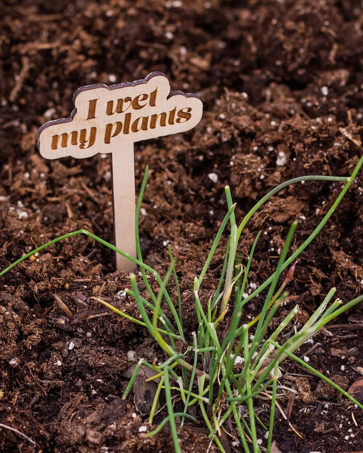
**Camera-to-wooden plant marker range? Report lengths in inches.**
approx. 13.2 inches

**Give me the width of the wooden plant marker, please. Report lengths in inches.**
approx. 2.6 inches

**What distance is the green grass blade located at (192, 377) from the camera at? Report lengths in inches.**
approx. 12.0 inches

